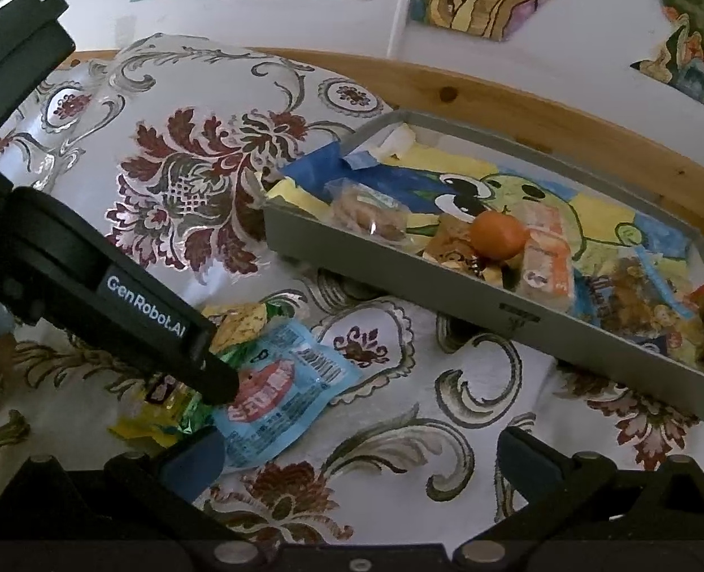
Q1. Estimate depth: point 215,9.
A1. about 56.7 cm

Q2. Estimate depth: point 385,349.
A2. about 25.0 cm

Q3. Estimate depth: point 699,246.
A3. about 32.9 cm

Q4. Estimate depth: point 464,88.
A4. about 43.9 cm

